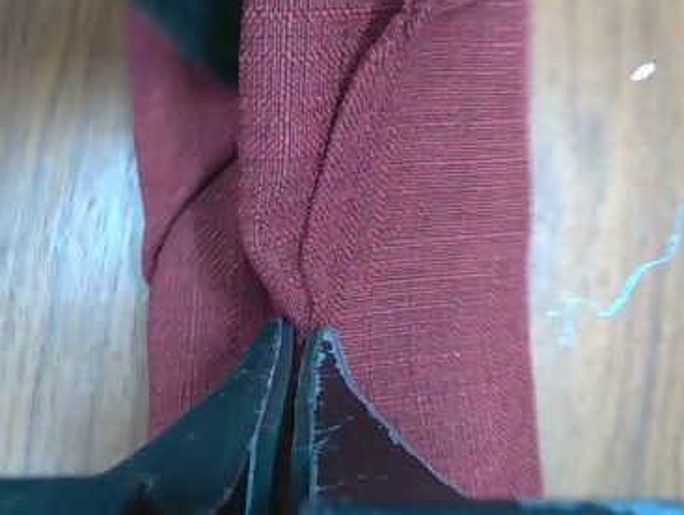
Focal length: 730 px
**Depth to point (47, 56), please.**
Around 16.6 cm.

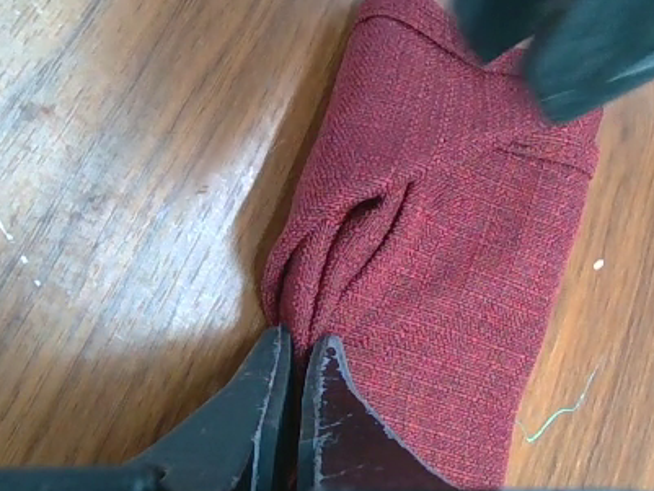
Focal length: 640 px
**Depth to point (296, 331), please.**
Around 14.3 cm.

